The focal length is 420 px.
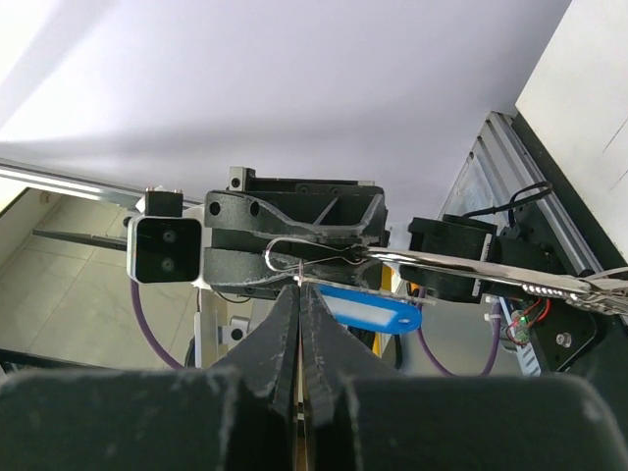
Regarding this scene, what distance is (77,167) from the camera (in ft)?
2.596

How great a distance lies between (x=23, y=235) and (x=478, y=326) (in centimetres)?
354.6

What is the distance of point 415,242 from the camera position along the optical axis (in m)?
0.436

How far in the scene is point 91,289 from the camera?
2972 mm

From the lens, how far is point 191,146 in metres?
0.744

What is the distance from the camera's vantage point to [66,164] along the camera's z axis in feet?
2.585

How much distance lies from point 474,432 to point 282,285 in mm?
196

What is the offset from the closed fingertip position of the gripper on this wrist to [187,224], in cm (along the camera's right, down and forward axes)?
(-7.7, -2.6, 12.2)

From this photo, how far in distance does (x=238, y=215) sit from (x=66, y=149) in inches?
27.08

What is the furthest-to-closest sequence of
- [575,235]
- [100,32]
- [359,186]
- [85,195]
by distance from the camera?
[85,195] > [100,32] > [575,235] > [359,186]

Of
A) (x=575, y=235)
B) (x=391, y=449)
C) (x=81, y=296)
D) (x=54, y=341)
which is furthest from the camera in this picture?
(x=81, y=296)

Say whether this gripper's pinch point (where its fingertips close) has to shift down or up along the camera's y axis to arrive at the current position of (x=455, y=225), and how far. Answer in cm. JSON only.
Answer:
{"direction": "up", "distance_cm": 2.9}

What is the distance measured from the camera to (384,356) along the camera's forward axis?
908mm

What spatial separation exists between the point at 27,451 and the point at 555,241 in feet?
1.626

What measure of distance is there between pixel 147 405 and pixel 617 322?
1.355ft

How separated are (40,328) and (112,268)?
23.62 inches

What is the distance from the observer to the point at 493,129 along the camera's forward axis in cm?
64.5

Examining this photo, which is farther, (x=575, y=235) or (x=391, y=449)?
(x=575, y=235)

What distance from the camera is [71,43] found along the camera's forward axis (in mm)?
627

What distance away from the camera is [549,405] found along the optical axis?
31 millimetres

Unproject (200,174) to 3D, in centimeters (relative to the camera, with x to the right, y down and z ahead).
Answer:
(-21.2, -11.4, 78.4)

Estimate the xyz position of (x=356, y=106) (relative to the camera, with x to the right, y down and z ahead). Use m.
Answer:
(0.067, -0.203, 0.670)

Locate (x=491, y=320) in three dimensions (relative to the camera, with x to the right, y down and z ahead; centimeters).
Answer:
(21.9, 10.5, 52.6)

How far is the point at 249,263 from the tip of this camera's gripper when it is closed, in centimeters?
8.6

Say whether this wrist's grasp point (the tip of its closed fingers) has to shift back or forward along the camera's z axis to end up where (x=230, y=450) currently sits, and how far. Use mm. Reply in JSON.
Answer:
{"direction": "back", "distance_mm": 118}

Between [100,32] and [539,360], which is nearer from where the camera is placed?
[539,360]
